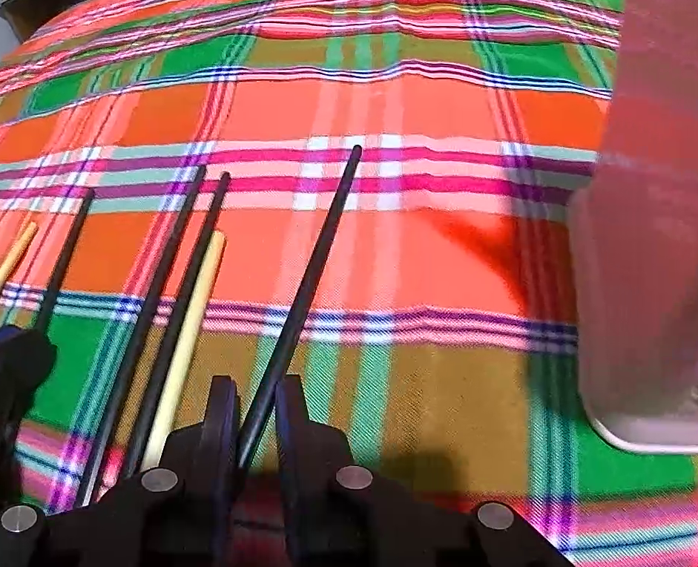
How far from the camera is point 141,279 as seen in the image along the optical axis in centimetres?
15.3

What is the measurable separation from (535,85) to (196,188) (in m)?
0.168

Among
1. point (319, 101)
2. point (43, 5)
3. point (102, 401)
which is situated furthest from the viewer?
point (43, 5)

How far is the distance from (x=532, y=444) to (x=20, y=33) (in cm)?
153.2

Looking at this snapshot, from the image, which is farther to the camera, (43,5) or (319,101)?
(43,5)

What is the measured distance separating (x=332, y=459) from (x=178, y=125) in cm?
17.8

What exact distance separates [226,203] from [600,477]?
0.518 ft

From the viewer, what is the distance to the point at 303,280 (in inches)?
5.79

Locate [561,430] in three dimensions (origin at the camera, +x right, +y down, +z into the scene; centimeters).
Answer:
(6.1, 4.0, 11.3)

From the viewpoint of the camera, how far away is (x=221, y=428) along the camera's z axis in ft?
0.304

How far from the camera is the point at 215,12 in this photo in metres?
0.280

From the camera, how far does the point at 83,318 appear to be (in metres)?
0.146

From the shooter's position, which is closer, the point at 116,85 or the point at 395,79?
the point at 395,79

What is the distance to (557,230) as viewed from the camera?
0.494 ft

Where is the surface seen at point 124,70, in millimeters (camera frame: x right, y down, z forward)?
(-135, -136, 240)

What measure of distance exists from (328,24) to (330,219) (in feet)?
0.503

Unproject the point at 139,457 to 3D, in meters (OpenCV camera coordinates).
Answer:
(-0.058, 0.051, 0.115)

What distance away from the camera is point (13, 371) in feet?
0.386

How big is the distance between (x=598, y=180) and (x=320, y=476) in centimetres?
12.4

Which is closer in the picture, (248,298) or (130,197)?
(248,298)

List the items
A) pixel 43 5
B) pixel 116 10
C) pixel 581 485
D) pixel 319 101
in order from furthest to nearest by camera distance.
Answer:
pixel 43 5, pixel 116 10, pixel 319 101, pixel 581 485

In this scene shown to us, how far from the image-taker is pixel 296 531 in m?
0.070

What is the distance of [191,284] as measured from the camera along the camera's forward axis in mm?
149
